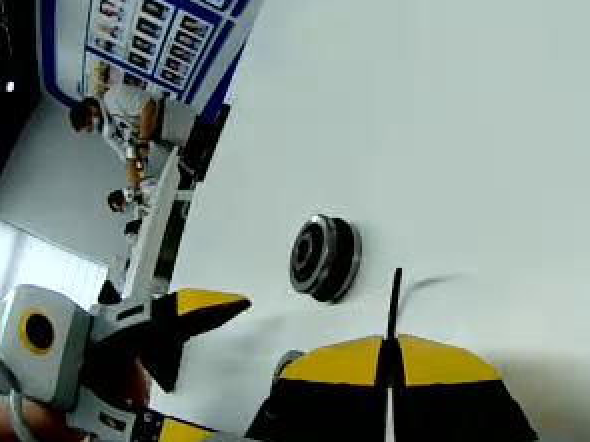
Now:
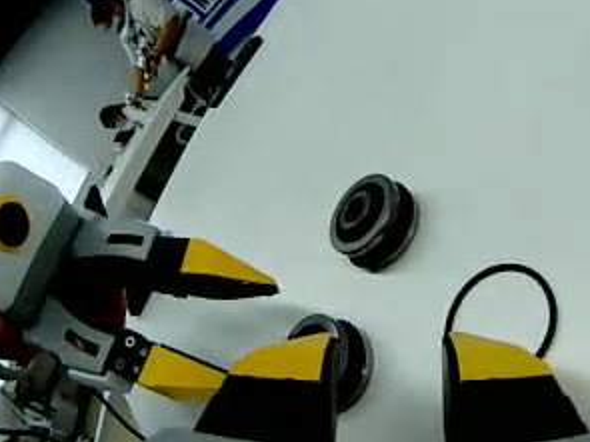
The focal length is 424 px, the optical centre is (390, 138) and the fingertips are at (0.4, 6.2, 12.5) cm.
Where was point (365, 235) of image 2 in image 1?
[313, 271]
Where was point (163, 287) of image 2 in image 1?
[170, 338]
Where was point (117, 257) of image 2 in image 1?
[126, 328]
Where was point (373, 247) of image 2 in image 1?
[322, 281]
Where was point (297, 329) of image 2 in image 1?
[279, 364]
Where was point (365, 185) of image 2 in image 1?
[308, 226]
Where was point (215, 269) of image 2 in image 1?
[202, 303]
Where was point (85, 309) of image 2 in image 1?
[110, 393]
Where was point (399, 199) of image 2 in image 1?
[336, 233]
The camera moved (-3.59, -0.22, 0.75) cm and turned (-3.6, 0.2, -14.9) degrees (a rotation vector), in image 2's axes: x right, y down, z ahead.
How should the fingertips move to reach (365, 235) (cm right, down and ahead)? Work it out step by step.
In image 1: (313, 271)
Lens distortion: small
Corrected for the turn = (313, 271) rotated by (3.6, -0.2, 14.9) degrees = (285, 219)
Shift in x = 285 - 365 = -80 px
Pixels from centre = 285 - 390 = -105 px
Depth = (focal length * move right - pixels from centre * move ahead) / shift = (424 * (-3.59) - (-105) * 0.75) / (-80) = (-1522.16 - (-78.75)) / (-80) = -1443.41 / (-80) = 18.0 cm
Right of the camera = (x - centre x) * depth / focal length = (365 - 390) * 18.0 / 424 = -1.1 cm
Down from the camera = (y - centre y) * depth / focal length = (235 - 138) * 18.0 / 424 = 4.1 cm
Offset = (right, down, depth) - fingertips = (-1.1, 4.1, 18.0) - (0.4, 6.2, 12.5) = (-1.5, -2.1, 5.5) cm
Between the fingers? no
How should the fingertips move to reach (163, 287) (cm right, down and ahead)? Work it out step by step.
In image 1: (170, 338)
Lens distortion: too large to triangulate
Depth by eye ≈ 18.5 cm
Right of the camera ≈ -11.6 cm
Down from the camera ≈ 7.6 cm
Offset = (right, down, depth) - fingertips = (-11.6, 7.6, 18.5) - (0.4, 6.2, 12.5) = (-12.0, 1.4, 6.0) cm
Between the fingers? no
